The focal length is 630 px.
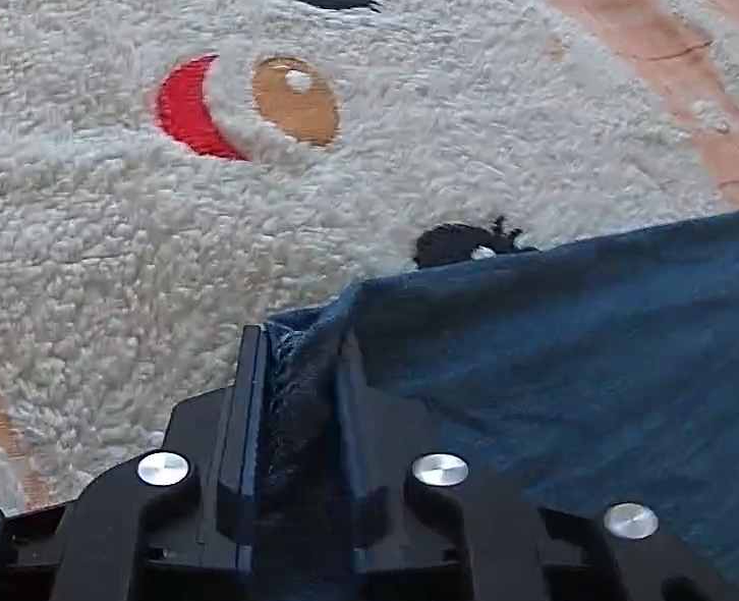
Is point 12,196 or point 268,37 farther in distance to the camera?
point 268,37

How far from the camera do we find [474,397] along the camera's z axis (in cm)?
11.8

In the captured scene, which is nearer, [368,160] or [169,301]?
[169,301]

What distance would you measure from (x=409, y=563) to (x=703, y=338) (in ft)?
0.367

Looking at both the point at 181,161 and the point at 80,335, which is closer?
the point at 80,335

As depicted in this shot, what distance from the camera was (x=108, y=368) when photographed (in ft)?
0.385

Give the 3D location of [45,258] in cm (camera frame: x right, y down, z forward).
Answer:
(-7.1, -0.7, 12.4)

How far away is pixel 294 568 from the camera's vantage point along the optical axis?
0.098 m

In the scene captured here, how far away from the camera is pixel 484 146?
178 millimetres

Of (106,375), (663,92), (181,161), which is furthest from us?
(663,92)

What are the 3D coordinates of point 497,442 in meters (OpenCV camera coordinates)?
(0.025, 0.027, 0.116)

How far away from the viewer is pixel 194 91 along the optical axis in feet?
0.522

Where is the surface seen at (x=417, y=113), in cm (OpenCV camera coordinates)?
(1.5, -5.4, 17.7)

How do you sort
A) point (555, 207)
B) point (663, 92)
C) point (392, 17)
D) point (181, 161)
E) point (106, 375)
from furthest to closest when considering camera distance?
point (663, 92) → point (392, 17) → point (555, 207) → point (181, 161) → point (106, 375)

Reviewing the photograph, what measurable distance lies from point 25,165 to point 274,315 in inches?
2.83

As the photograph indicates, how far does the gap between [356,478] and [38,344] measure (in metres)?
0.074

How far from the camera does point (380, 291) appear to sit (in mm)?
118

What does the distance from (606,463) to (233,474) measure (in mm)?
78

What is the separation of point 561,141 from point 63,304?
15.3cm

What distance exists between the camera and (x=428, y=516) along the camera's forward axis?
0.254 ft

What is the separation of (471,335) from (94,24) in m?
0.141

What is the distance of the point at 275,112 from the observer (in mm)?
163

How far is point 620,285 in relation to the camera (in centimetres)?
14.6
